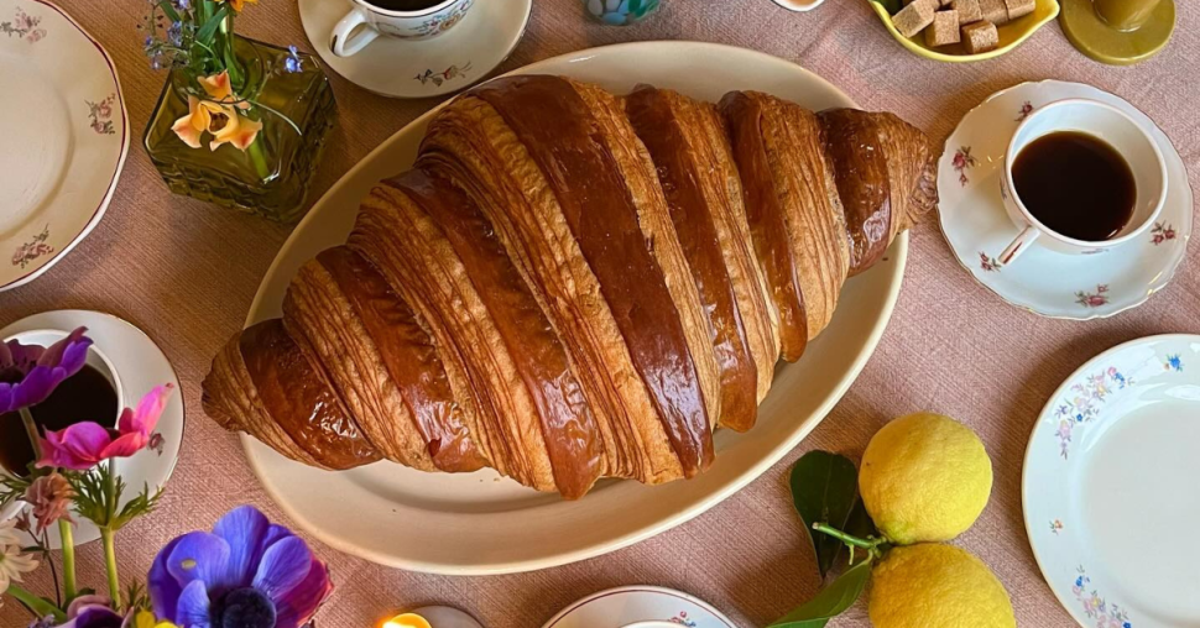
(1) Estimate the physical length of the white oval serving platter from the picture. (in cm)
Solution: 37.7 cm or so.
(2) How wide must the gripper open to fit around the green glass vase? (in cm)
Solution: Looks like 9.9 cm.
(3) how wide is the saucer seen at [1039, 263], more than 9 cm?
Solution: Yes
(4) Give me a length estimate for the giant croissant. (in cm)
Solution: That's around 36.7 cm.
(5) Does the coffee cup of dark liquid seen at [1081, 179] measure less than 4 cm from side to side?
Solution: No
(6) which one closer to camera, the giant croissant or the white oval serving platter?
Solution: The giant croissant is closest.
